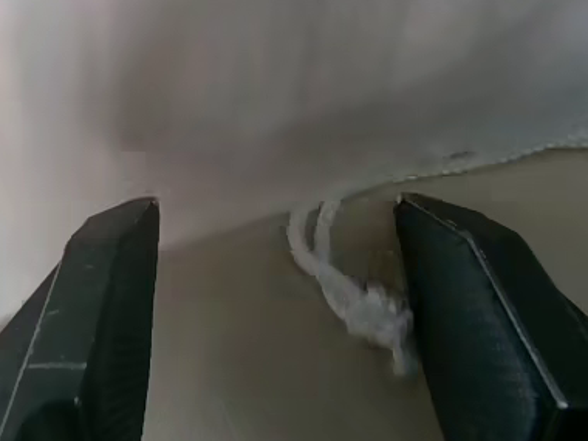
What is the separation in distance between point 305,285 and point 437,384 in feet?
0.094

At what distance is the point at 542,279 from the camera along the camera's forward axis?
74 mm

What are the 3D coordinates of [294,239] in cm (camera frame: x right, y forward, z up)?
(0.0, 11.2, -0.3)

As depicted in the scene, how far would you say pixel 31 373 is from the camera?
6.0cm

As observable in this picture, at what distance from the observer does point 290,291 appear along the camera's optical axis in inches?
4.16

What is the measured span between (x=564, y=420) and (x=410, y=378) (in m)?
0.032

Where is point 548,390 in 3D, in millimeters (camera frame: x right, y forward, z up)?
(25, 64, -17)

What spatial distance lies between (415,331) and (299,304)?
20mm

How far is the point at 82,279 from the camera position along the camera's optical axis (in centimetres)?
6.9

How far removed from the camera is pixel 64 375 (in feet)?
0.197

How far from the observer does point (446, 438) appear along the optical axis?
8.3cm

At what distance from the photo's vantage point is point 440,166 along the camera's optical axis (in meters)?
0.122

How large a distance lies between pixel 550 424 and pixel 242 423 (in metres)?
0.044

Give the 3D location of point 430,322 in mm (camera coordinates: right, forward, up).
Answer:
(18, 88, -14)

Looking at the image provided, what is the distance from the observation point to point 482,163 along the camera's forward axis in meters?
0.122

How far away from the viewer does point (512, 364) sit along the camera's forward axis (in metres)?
0.068
